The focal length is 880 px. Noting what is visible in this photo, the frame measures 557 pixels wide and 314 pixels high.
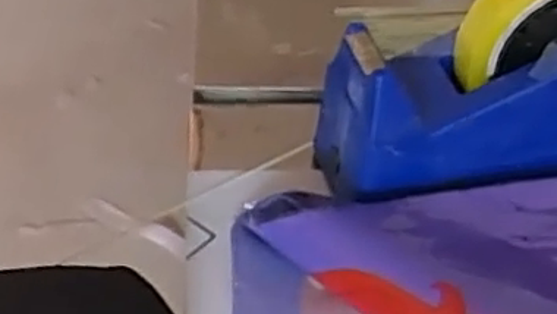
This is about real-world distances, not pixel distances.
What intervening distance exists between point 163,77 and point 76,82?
0.389 feet

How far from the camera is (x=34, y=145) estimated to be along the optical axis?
1172 mm

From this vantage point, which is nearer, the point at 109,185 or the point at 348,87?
the point at 348,87

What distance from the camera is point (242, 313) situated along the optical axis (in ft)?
1.403

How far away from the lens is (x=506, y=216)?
1.436 ft

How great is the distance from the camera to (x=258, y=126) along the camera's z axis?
533mm

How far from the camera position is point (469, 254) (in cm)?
42.4

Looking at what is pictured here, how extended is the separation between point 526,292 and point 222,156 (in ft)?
0.614

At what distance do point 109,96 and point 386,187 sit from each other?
834 mm

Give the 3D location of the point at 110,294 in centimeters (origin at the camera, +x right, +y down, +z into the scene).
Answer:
(-7.6, 6.2, 40.0)

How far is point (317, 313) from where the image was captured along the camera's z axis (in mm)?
424

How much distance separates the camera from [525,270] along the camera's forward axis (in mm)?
424

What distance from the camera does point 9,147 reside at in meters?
1.159

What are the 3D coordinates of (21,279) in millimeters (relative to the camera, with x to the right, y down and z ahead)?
(-114, 54, 393)

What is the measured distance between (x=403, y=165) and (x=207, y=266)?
114 millimetres

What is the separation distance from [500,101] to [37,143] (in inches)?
33.78

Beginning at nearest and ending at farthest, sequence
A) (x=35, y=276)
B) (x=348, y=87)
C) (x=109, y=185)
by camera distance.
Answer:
(x=35, y=276)
(x=348, y=87)
(x=109, y=185)

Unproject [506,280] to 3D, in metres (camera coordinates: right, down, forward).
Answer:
(0.108, 0.059, 0.420)

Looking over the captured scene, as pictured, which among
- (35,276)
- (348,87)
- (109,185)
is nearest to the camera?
(35,276)

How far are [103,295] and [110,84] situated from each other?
855 mm

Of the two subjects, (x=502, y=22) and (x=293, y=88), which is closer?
(x=502, y=22)

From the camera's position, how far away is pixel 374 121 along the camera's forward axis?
1.381 ft

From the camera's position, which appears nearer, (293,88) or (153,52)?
(293,88)
